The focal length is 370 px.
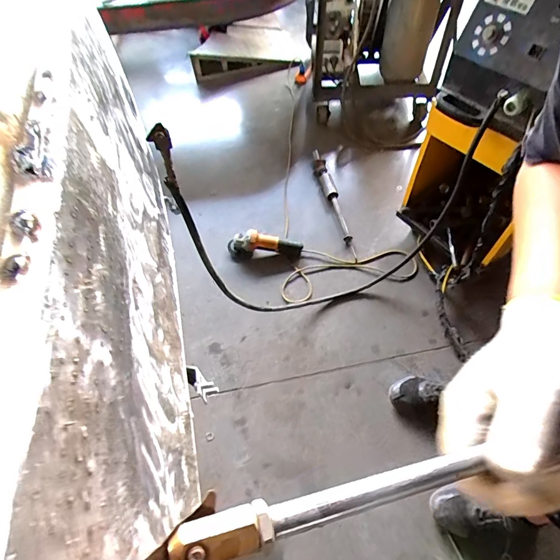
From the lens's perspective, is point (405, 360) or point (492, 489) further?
point (405, 360)

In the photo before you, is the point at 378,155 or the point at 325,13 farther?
the point at 378,155

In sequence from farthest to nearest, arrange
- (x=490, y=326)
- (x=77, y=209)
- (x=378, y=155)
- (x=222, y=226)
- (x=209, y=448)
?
(x=378, y=155)
(x=222, y=226)
(x=490, y=326)
(x=209, y=448)
(x=77, y=209)

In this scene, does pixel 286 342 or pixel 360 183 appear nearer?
pixel 286 342

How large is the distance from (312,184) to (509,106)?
0.90 metres

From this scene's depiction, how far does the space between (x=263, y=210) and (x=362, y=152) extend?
60.5cm

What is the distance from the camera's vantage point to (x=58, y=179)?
0.655ft

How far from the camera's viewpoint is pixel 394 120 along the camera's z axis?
75.69 inches

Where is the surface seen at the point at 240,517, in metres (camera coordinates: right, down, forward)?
(-0.020, 0.123, 0.193)

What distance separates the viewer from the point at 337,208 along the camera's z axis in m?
1.52

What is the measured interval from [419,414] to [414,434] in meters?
0.06

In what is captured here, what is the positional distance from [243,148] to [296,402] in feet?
4.73

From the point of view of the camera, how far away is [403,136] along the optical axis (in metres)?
1.88

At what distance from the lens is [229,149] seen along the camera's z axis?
1989mm

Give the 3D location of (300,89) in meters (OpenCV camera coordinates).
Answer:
(0.115, -1.044, 2.038)

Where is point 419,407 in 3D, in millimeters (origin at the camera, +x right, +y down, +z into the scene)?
(405, 371, 1081)

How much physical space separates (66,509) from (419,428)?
1.10 m

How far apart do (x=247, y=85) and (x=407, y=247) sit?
4.657 feet

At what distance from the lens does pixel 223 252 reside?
1.51m

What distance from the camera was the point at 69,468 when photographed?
14.2 cm

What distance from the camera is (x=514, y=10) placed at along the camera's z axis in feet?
2.79

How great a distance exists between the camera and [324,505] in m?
0.21

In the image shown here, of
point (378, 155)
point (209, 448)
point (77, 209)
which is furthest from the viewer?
point (378, 155)
